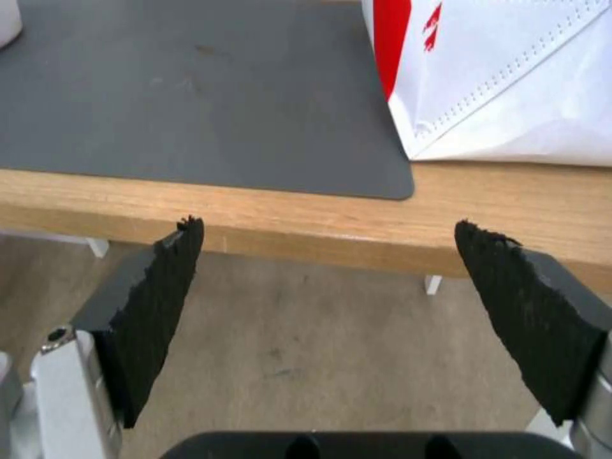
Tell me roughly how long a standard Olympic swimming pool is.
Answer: 50 metres
At what distance from the camera does the bag located at [509, 83] appear? Round it. Reply in plain English.
Answer: I'd estimate 22 cm.
Estimate the camera's range to the mat located at [190, 107]. Round it. Reply in plain English.
Answer: Around 31 cm.
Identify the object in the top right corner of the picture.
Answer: It is a white bag with red markings.
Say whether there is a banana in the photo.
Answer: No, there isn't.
How much distance separates the camera from point [404, 329]? Round it. Reply in plain English.
Answer: The camera is 113 cm from point [404, 329].
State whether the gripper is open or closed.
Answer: The gripper is open.
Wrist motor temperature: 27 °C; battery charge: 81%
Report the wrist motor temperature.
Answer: The wrist motor temperature is 27 °C.
